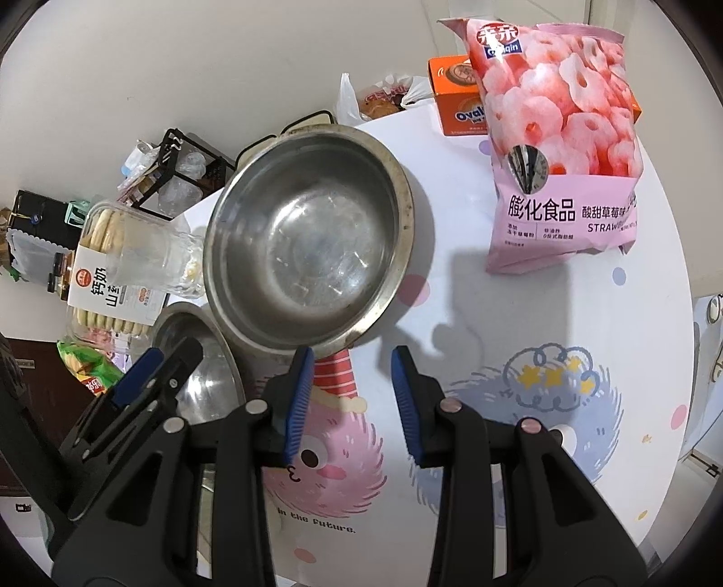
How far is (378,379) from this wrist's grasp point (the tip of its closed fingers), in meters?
0.085

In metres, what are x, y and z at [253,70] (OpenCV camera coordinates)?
(-0.282, -0.628, 0.602)

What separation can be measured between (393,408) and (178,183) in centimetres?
91.2

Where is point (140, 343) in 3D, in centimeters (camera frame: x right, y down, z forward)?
(-34.7, 9.9, 35.8)

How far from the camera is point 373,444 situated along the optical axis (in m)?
0.196

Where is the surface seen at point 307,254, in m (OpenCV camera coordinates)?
(-0.037, -0.025, 0.242)

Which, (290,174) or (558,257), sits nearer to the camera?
(558,257)

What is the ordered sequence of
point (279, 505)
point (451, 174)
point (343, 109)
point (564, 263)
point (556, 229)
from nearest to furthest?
point (556, 229)
point (564, 263)
point (451, 174)
point (279, 505)
point (343, 109)

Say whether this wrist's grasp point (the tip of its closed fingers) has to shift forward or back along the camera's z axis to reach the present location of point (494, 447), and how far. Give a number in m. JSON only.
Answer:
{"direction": "back", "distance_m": 0.067}

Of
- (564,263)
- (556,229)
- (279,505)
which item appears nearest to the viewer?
(556,229)

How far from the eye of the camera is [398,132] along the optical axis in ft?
0.733

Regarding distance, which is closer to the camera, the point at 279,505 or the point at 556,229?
the point at 556,229

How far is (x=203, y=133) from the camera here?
2.626ft

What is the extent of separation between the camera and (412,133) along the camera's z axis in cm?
21.8

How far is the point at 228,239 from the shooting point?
23.5 centimetres

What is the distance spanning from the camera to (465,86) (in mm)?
147

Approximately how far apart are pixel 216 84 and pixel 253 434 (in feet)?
3.047

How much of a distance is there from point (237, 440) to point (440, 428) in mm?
58

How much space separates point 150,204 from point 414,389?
1138mm

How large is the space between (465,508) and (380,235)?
188 mm

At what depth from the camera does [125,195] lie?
69.9 centimetres

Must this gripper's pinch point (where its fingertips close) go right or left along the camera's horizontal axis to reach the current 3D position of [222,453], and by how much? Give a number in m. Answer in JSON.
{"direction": "left", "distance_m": 0.034}

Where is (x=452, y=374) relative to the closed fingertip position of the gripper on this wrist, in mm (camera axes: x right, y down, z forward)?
(72, 28, 52)

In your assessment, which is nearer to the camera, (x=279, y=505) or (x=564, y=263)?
(x=564, y=263)

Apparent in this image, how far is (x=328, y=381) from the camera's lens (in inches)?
8.61

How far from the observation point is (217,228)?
0.750ft

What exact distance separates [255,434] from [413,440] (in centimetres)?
4.7
